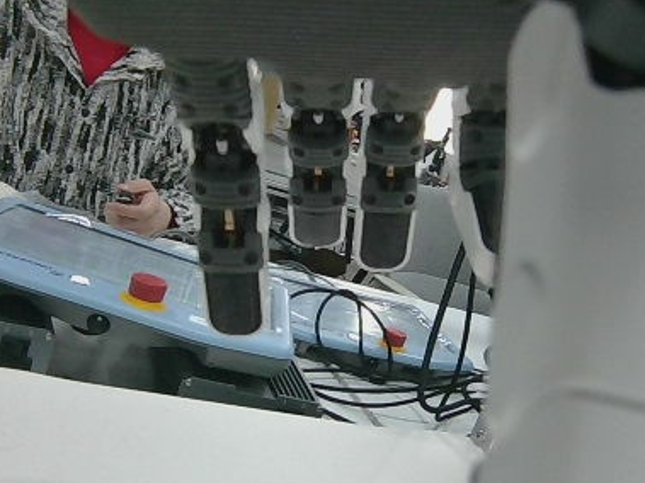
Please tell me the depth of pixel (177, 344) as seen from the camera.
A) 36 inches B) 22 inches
B
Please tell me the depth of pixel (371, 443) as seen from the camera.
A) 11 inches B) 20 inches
B
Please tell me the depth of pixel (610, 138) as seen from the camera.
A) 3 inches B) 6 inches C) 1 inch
A
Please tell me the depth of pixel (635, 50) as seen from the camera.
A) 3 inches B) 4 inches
A
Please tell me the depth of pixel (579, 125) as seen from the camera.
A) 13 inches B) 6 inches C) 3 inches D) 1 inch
C
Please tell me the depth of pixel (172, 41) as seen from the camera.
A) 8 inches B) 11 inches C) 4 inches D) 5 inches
C
